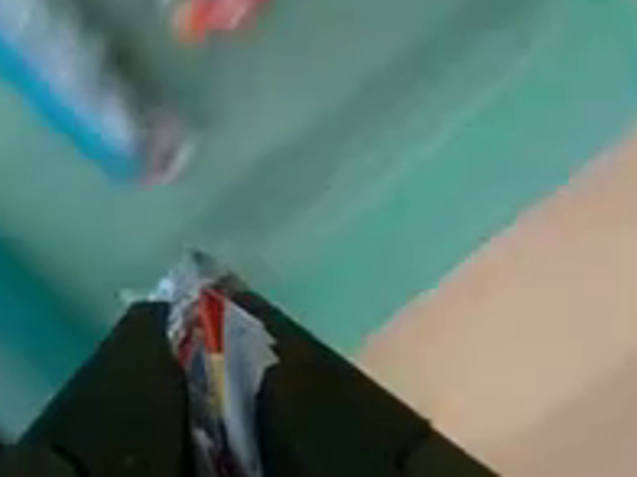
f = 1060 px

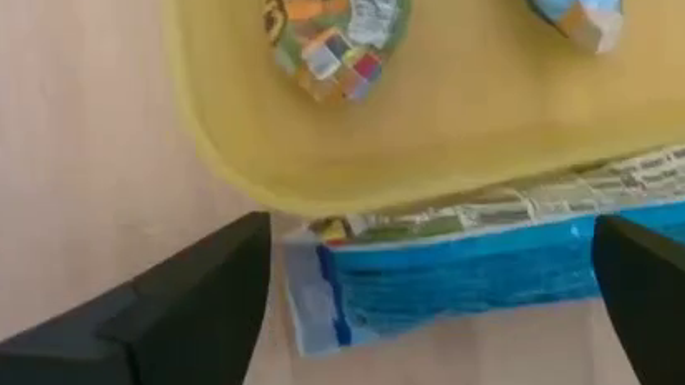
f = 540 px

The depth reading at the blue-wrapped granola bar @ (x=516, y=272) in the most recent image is 11 centimeters.
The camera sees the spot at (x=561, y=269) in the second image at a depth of 11 centimeters.
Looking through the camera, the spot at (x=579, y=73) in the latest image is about 14 centimeters away.
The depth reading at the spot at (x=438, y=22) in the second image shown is 14 centimeters.
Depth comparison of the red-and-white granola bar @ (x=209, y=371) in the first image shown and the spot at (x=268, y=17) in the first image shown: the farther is the spot at (x=268, y=17) in the first image shown.
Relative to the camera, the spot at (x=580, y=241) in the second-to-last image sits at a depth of 32 centimeters.
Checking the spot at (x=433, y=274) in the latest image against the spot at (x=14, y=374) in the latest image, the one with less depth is the spot at (x=14, y=374) in the latest image.
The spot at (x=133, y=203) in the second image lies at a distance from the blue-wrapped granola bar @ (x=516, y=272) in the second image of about 9 centimeters.
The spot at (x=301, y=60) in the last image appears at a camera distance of 12 centimeters.
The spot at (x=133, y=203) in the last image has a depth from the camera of 13 centimeters.
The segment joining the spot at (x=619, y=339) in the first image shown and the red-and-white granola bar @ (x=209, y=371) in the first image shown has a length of 26 centimeters.
